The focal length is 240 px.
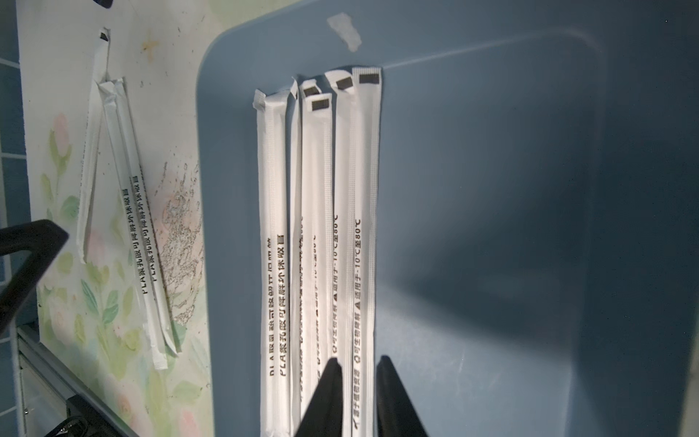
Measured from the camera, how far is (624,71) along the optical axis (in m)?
0.090

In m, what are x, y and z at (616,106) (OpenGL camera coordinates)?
(0.100, 0.041, -0.092)

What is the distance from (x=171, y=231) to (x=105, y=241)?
0.389 ft

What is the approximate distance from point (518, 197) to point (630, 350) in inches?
2.68

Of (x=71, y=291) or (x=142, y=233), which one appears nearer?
(x=142, y=233)

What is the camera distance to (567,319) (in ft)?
0.341

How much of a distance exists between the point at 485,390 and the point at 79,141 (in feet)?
1.376

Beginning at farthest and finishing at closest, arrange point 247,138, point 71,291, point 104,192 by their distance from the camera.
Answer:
point 71,291 > point 104,192 > point 247,138

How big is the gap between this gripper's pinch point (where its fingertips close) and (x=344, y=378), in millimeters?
61

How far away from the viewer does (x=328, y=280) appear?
5.78 inches

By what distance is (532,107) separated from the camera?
10.2 centimetres

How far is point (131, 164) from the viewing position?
9.05 inches

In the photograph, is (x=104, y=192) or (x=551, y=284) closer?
(x=551, y=284)

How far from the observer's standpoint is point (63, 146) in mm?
282

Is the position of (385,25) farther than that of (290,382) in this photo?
No

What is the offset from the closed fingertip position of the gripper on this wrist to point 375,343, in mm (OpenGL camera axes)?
(14, -13, -46)

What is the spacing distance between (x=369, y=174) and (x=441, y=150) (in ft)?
0.119

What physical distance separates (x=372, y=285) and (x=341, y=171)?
6.2 cm

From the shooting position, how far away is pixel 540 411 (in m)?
0.111

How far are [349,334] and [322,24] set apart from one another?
0.481ft

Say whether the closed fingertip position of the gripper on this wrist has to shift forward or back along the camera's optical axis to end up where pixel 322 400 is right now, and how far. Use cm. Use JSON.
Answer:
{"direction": "back", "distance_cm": 2.4}

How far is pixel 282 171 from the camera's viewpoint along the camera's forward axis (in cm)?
15.7

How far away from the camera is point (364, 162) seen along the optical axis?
13.0 cm

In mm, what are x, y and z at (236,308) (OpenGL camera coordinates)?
(-70, -48, -151)

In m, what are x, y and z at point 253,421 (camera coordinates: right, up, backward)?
(-0.067, -0.128, -0.170)

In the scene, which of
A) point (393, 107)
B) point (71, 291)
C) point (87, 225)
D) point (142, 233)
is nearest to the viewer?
point (393, 107)

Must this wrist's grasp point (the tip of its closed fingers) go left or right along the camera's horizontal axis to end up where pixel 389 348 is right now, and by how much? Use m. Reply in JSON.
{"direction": "right", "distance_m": 0.021}
